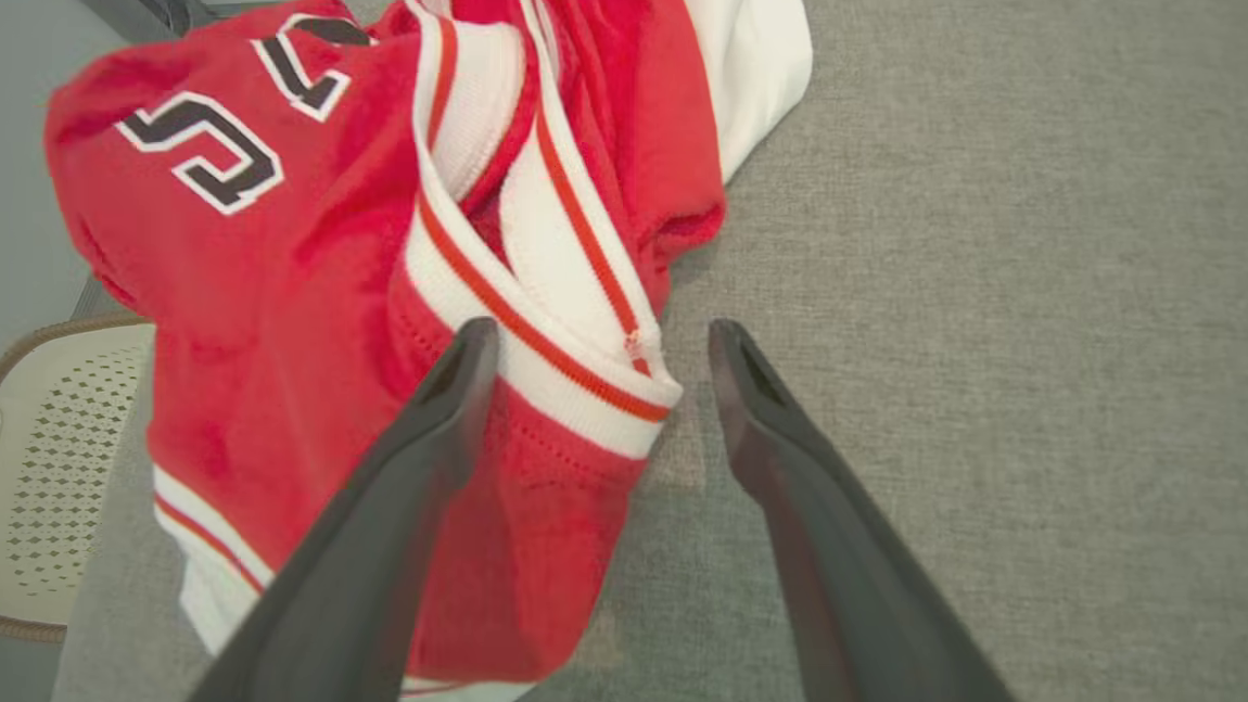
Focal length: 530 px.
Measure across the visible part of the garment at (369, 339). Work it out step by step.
Physical size ≈ 14.6 cm
Opposite edges: (156, 404), (714, 234)
Size in the image = √((714 - 156)² + (404 - 234)²) = 583 px
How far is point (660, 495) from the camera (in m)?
0.136
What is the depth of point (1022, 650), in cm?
11.4
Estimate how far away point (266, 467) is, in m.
0.110
